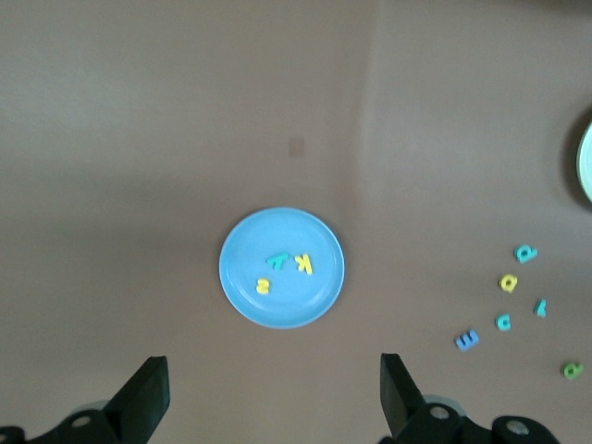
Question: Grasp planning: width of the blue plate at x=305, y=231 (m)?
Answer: 0.200 m wide.

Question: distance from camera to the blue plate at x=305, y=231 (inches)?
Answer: That's 22.6 in.

